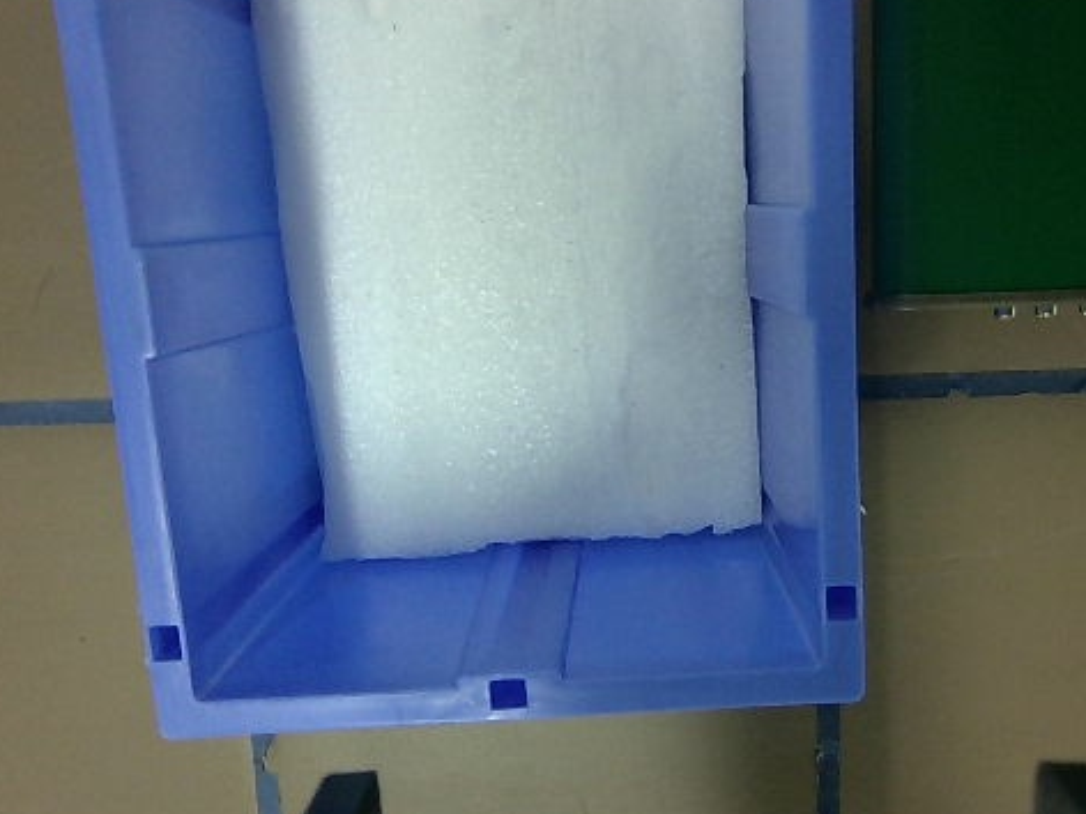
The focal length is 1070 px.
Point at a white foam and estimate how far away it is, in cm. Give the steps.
Pixel: (500, 37)
Endpoints: (281, 207), (743, 191)
Size in pixels = √((743 − 281)² + (207 − 191)²) = 462 px
Physical size ≈ 16.6 cm
Distance from the camera = focal length × physical size / size in pixels = 1070 × 16.6 / 462 = 38.4 cm
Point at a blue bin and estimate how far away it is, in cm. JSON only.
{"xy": [274, 638], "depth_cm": 35.2}
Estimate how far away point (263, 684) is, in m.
0.33
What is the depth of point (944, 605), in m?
0.45
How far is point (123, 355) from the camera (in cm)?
30.2
